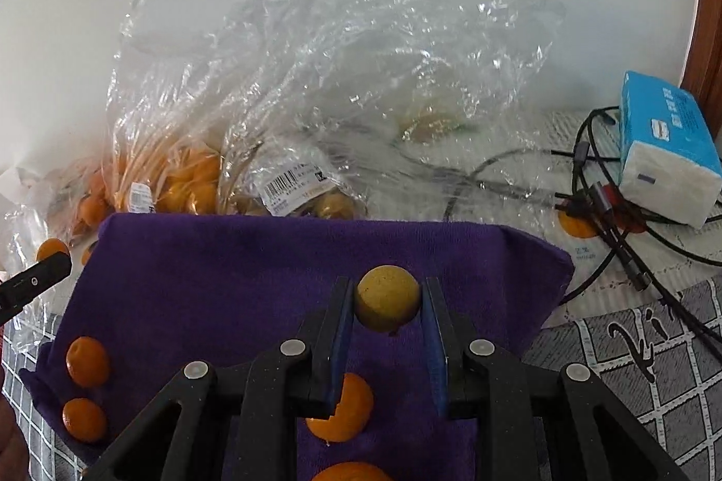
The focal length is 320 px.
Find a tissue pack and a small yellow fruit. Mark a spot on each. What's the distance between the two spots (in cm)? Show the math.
Tissue pack: pixel (653, 115), depth ≈ 18.1 cm
Small yellow fruit: pixel (387, 296), depth ≈ 10.5 cm
Gap across the image ≈ 23.4 cm
Depth gap = 18.1 − 10.5 = 7.6 cm
Total distance = √(gap across the image² + depth gap²) = √(23.4² + 7.6²) = 24.6 cm
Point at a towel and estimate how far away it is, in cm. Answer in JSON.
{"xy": [171, 291], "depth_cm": 19.9}
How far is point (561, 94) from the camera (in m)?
0.287
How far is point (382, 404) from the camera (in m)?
0.139
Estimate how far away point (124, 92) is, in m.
0.227
